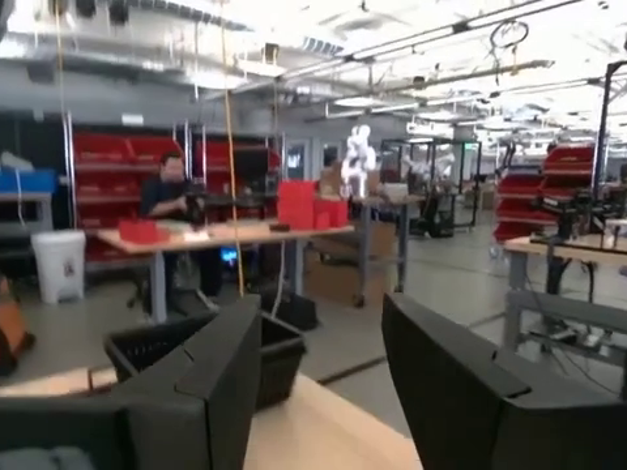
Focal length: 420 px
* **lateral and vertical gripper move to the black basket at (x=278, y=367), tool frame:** left 0.012 m, down 0.184 m
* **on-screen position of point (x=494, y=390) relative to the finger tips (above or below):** below
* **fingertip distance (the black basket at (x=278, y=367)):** 0.282 m
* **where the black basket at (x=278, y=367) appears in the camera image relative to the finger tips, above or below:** below
